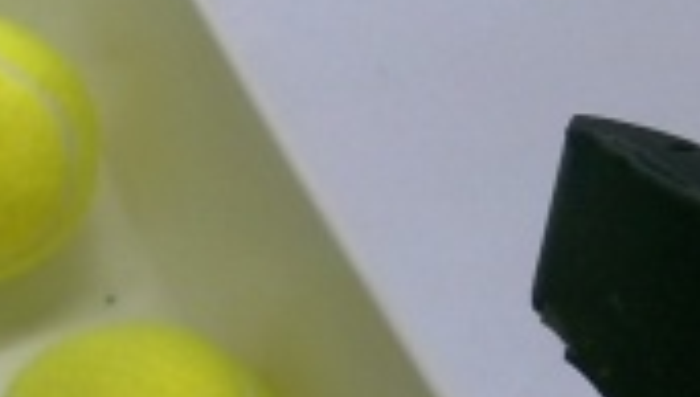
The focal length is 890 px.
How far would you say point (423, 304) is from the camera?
0.855 ft

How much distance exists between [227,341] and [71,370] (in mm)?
51

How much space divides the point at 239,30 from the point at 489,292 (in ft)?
0.395

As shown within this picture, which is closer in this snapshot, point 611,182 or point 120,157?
point 611,182

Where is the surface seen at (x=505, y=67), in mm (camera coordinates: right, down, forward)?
(51, -45, 329)

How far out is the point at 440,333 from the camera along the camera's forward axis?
256 mm

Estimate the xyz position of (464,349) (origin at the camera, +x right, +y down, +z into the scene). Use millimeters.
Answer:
(30, 42, 255)

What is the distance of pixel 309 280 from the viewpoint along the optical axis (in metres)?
0.162

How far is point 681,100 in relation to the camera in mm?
341

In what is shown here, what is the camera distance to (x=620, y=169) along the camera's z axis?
9.7 cm

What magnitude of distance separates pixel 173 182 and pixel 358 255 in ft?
0.241

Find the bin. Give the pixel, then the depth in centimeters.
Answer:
[341, 288], 15.4 centimeters

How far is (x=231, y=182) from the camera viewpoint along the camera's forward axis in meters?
0.180

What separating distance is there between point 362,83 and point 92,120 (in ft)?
0.398

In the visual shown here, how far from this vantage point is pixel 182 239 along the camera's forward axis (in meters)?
0.212

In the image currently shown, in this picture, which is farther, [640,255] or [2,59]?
[2,59]

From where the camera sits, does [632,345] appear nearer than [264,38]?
Yes

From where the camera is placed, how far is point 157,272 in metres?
0.232
